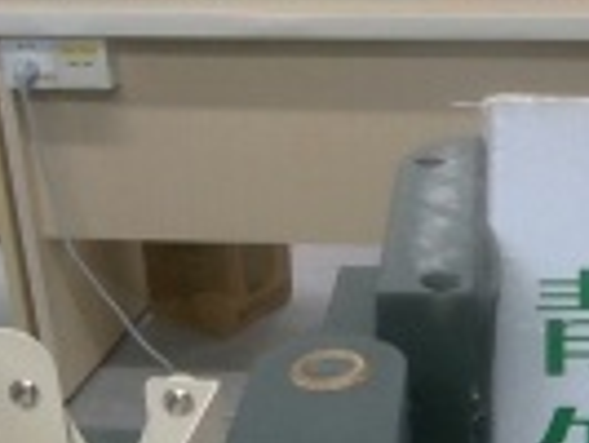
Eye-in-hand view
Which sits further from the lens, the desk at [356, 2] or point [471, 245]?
the desk at [356, 2]
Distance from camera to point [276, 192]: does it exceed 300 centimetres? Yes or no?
no
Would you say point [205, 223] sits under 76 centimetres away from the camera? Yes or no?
no
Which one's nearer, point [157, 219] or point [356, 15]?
point [356, 15]
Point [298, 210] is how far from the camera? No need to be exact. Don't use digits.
one hundred fifty-eight centimetres
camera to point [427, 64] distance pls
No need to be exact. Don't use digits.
one hundred forty-three centimetres
